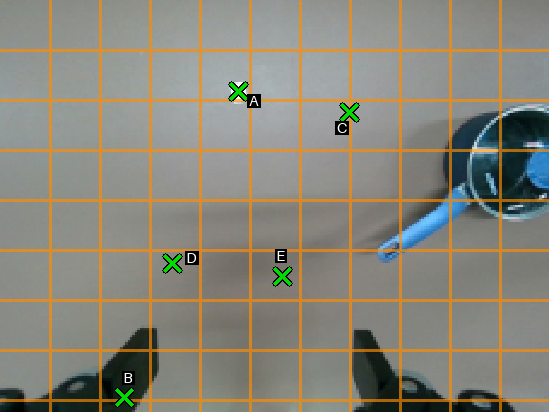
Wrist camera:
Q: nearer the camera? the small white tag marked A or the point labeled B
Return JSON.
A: {"value": "point labeled B"}
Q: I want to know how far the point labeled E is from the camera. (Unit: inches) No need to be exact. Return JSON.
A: {"value_in": 24}
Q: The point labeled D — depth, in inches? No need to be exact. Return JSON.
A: {"value_in": 23}
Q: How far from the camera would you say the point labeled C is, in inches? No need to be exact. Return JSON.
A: {"value_in": 21}
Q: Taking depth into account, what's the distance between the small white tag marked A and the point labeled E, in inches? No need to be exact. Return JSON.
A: {"value_in": 13}
